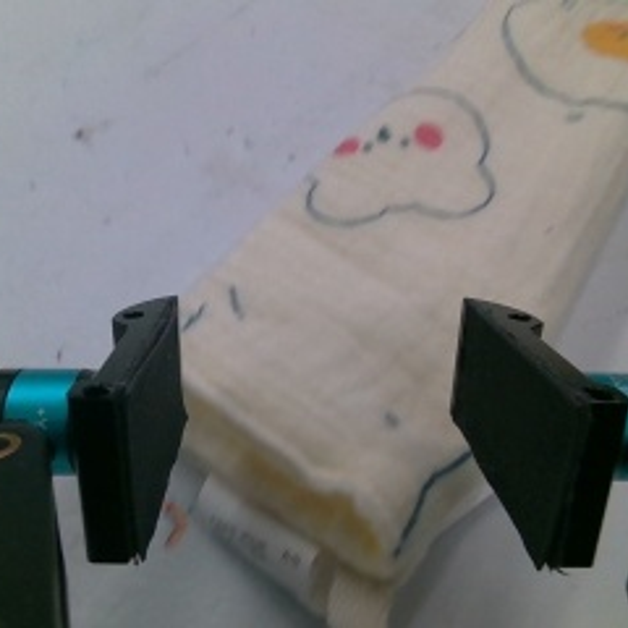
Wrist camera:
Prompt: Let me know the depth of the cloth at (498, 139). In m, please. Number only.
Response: 0.162

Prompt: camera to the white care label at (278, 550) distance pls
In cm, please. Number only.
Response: 11.3

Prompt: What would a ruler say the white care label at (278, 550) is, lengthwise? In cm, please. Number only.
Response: 2.8

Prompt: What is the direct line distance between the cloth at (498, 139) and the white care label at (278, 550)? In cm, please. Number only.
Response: 12.6

